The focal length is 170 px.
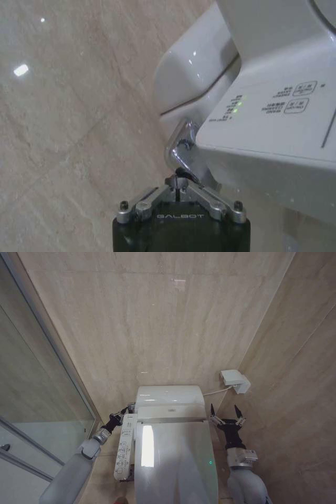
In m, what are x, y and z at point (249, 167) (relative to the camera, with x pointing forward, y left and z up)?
(0.112, -0.054, -0.019)

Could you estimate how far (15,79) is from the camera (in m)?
0.273

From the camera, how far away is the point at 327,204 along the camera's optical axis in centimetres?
8.2

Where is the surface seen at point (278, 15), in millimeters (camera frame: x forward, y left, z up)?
(139, -92, 72)

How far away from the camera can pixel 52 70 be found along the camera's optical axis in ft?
0.970

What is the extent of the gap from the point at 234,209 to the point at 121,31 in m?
0.340

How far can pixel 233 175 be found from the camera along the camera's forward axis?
130mm

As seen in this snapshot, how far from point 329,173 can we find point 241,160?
0.046 meters

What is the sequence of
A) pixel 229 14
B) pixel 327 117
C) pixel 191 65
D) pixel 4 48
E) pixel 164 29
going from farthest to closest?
pixel 164 29
pixel 4 48
pixel 191 65
pixel 229 14
pixel 327 117

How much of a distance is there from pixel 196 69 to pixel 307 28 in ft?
0.368

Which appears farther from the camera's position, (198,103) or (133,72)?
(133,72)

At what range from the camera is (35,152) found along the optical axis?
277 mm

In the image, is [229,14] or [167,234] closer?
[167,234]

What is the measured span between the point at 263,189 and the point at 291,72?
0.248 feet

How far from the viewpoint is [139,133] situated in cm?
35.0

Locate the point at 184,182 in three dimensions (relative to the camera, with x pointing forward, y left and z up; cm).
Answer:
(17.2, -1.5, -4.1)

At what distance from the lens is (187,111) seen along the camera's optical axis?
242 mm

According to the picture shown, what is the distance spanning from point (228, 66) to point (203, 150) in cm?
12.0

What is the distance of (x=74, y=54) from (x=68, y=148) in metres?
0.132

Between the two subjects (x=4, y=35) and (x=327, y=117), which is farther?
(x=4, y=35)

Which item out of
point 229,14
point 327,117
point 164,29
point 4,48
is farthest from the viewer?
point 164,29

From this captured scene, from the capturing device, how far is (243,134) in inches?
4.75

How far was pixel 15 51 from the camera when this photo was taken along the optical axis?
27.5 cm
